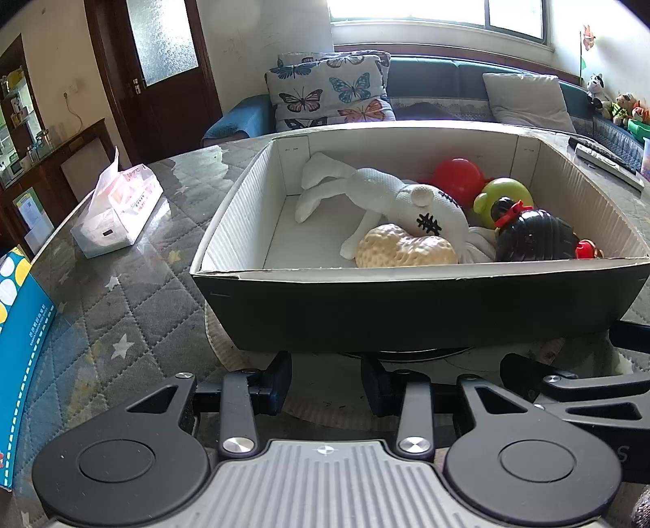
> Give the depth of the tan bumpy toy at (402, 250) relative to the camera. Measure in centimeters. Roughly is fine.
~18 cm.
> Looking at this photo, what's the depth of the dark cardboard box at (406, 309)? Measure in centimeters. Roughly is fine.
~14 cm.
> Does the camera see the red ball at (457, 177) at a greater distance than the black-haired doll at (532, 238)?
Yes.
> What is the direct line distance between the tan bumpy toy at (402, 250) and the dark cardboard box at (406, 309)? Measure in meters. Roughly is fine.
~0.05 m.
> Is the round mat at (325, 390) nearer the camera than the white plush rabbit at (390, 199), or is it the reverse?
The round mat.
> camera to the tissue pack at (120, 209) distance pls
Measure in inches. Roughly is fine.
~11 in.
